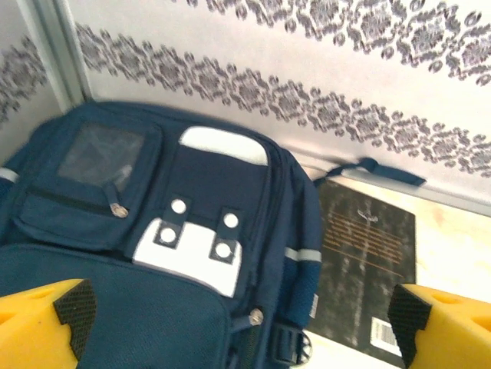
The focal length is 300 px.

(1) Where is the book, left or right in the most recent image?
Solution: Right
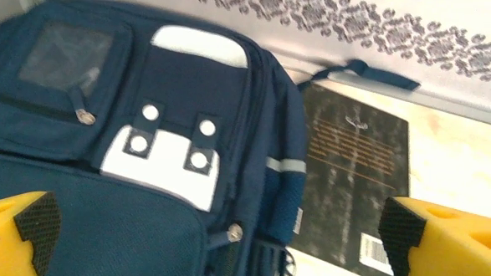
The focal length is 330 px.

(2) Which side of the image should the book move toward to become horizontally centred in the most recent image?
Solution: Left
